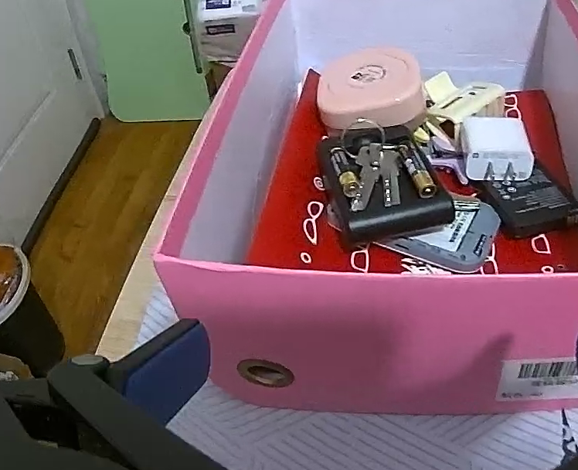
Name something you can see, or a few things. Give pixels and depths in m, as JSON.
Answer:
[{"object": "pink box", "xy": [437, 332], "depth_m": 0.214}]

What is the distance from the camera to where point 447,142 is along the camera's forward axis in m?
0.376

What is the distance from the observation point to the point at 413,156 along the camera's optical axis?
1.080ft

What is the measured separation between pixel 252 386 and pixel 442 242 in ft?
0.440

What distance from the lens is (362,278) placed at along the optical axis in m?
0.197

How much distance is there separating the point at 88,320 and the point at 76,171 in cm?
57.8

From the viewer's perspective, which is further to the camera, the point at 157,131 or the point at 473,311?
the point at 157,131

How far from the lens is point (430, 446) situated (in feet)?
0.844

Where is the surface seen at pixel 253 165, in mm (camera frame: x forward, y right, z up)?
(333, -21, 40)

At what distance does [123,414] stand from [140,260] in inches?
11.76

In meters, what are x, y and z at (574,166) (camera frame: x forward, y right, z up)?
(0.333, 0.180, 0.042)

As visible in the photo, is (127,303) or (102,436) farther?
(127,303)

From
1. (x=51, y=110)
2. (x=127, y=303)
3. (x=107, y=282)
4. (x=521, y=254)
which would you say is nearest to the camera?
(x=521, y=254)

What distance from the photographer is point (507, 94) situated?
414 millimetres

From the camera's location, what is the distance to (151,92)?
1.695 meters

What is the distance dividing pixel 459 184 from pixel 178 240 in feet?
0.678

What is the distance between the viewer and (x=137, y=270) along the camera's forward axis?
36.6 centimetres

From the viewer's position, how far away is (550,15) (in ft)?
1.237
